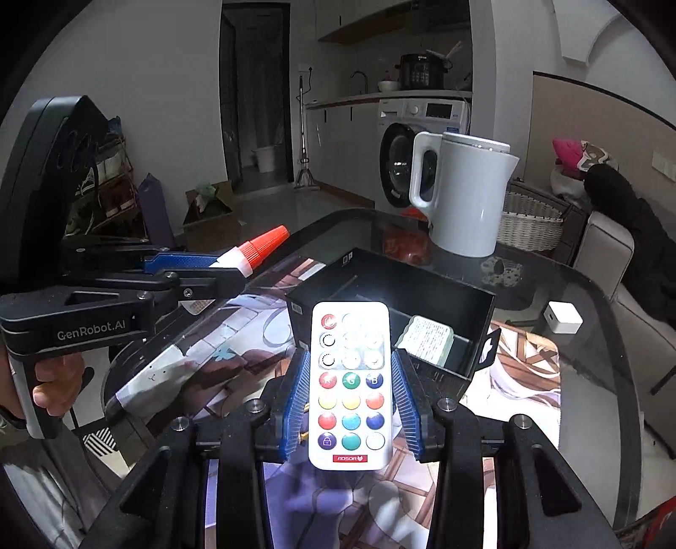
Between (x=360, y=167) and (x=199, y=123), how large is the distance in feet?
4.03

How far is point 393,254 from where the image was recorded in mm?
458

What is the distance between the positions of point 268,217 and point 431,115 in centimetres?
134.2

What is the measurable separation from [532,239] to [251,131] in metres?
3.51

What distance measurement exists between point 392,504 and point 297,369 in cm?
14.6

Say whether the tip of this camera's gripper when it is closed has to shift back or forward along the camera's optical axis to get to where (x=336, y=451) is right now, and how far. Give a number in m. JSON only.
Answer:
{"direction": "back", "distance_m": 0.030}

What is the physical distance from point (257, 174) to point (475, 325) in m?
3.49

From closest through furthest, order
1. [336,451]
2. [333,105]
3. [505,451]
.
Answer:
[505,451] → [336,451] → [333,105]

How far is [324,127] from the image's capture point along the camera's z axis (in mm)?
1969

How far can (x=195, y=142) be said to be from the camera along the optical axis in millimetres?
1260

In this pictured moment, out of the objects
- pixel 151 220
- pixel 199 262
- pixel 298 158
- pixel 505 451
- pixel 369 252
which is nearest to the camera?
pixel 505 451

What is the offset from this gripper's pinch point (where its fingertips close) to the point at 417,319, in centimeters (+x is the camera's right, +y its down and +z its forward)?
(7.4, -0.6, 15.1)

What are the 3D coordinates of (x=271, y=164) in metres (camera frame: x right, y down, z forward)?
(-1.095, -1.787, 3.190)

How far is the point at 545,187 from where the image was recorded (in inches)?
39.65

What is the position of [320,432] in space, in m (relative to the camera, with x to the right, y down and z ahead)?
(-0.013, 0.063, 0.104)

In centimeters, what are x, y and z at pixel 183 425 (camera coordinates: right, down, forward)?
(-5.4, 4.3, 6.3)

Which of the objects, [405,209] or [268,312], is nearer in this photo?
[268,312]

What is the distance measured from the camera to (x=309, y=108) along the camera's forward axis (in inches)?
78.97

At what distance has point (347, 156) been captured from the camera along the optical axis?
1.89 meters

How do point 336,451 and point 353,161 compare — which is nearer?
point 336,451

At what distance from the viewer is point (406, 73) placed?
1073 millimetres

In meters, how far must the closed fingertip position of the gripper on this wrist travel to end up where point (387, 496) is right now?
0.12

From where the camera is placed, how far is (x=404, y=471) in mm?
169

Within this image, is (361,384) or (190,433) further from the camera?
(361,384)

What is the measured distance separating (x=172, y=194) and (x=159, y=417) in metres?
1.71

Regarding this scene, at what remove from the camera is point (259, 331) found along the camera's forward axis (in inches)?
11.68

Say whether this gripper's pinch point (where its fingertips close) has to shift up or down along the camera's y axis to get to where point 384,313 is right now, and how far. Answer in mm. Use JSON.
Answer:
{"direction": "up", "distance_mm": 26}
